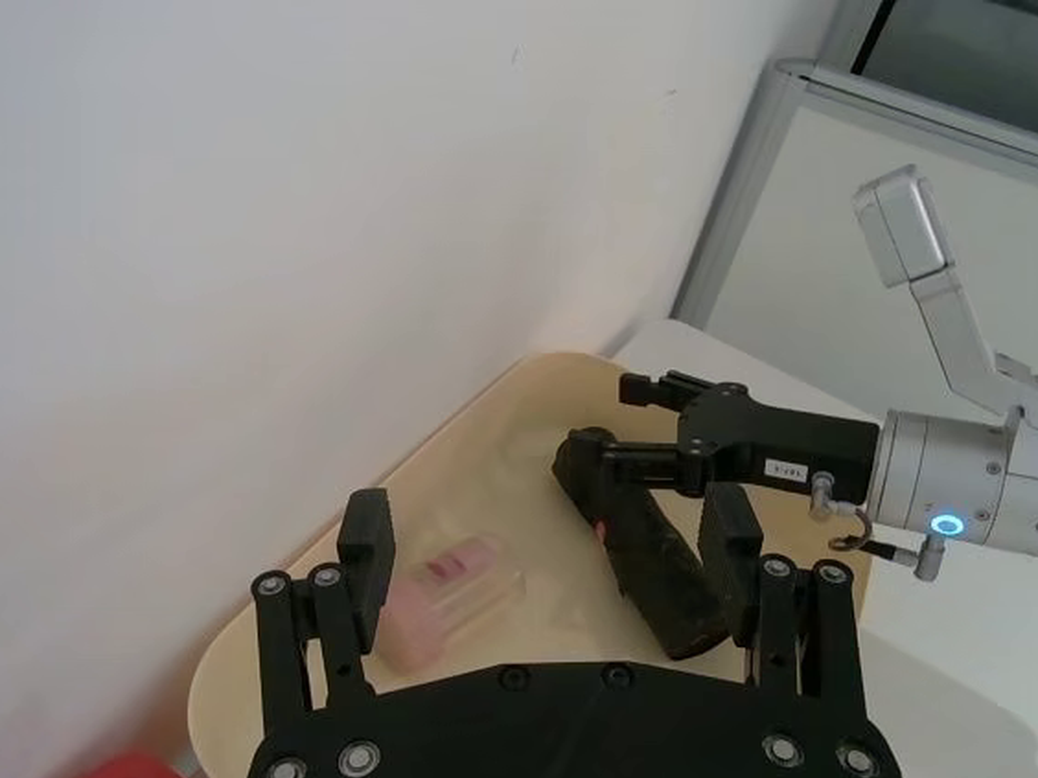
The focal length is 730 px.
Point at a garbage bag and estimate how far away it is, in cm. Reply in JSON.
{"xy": [657, 569], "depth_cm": 42.4}
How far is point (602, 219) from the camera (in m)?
0.483
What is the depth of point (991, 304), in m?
0.664
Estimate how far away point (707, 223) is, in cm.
73.0
